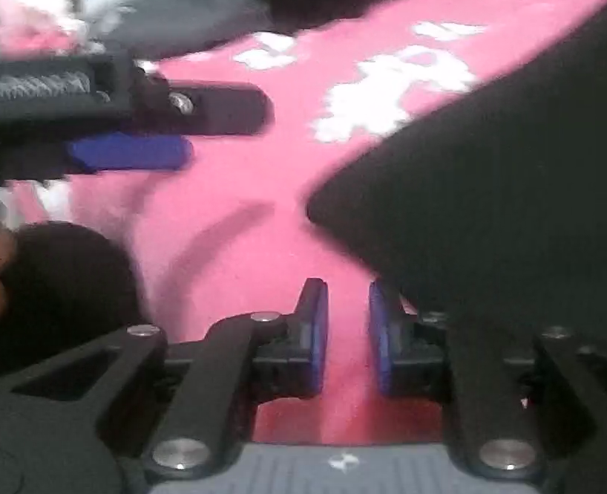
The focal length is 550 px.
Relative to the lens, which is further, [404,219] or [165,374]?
[404,219]

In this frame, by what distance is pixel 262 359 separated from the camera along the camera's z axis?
0.306 ft

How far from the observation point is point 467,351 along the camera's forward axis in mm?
86

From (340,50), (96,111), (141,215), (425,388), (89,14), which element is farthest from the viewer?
(89,14)

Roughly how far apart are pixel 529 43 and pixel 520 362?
26.5cm

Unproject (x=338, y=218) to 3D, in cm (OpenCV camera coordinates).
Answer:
(1.3, -1.1, 21.1)

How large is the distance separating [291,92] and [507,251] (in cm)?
17.5

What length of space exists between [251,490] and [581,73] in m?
0.26

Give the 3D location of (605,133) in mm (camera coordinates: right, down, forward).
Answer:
(125, -44, 202)

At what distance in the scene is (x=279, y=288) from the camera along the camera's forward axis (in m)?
0.20

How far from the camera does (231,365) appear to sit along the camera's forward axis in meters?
0.08

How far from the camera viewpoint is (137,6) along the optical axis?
44.5 centimetres

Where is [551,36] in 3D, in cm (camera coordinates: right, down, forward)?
(14.7, -12.1, 28.8)

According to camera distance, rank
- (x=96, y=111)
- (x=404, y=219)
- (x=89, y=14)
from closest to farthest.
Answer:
(x=96, y=111)
(x=404, y=219)
(x=89, y=14)

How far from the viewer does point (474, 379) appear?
7.7cm

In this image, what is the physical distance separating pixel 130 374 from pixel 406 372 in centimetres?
4.5

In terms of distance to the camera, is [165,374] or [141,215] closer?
[165,374]

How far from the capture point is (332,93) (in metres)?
0.29

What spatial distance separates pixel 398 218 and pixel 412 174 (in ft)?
0.08

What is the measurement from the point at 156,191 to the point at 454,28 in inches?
8.30

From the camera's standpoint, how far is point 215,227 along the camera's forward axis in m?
0.24

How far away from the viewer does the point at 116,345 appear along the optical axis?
87mm

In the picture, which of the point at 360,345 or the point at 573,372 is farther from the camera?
the point at 360,345
